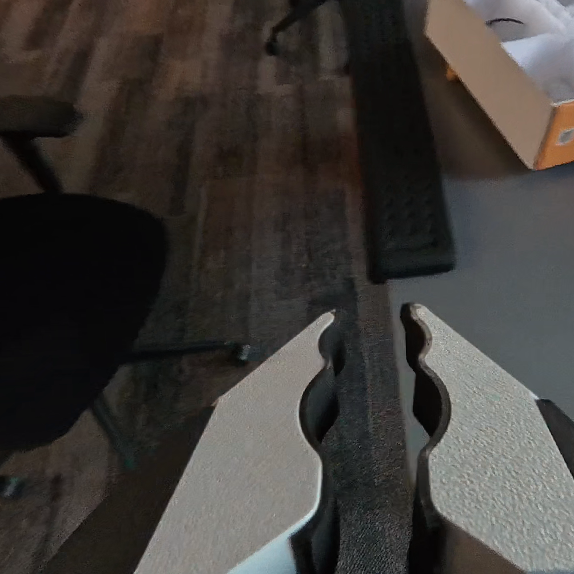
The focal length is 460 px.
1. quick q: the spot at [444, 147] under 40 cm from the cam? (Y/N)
N
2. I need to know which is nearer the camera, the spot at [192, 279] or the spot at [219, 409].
spot at [219, 409]
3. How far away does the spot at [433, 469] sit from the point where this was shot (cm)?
7.2
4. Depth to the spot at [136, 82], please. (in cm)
226.2
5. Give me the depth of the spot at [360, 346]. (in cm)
125.5
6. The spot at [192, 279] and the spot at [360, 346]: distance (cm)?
58.3
